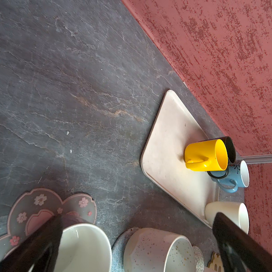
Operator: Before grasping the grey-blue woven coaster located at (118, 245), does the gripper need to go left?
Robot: Yes.
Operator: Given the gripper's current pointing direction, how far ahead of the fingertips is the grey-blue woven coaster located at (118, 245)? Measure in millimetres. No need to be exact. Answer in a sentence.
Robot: Measured along the approach axis, the fingertips are short of the grey-blue woven coaster located at (118, 245) by 104 mm.
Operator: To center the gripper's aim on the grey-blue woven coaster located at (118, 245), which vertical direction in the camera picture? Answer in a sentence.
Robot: Seen from the hand camera, aiming at the grey-blue woven coaster located at (118, 245) calls for a shift down.
